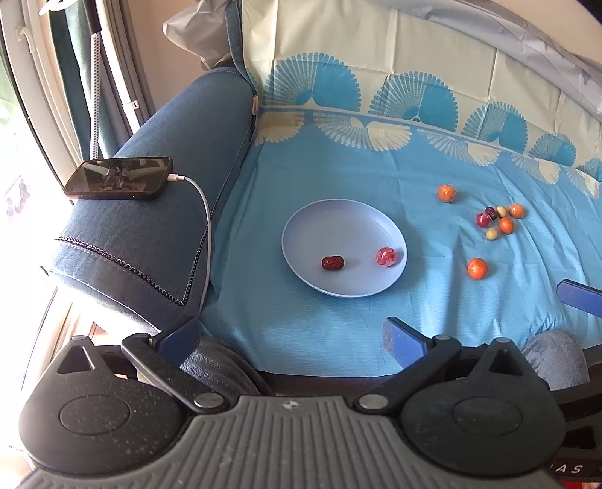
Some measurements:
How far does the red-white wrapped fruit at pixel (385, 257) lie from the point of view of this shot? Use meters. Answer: Depth: 0.397 meters.
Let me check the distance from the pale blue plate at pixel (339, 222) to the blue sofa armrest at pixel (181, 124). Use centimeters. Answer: I get 32.0 centimeters.
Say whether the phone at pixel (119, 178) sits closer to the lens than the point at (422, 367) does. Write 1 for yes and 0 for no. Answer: 0
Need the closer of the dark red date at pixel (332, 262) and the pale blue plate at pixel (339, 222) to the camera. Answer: The dark red date is the nearer one.
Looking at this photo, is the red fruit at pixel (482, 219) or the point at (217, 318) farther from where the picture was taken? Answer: The red fruit at pixel (482, 219) sits farther back.
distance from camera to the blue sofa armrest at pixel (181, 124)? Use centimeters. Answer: Its depth is about 41.7 centimeters.
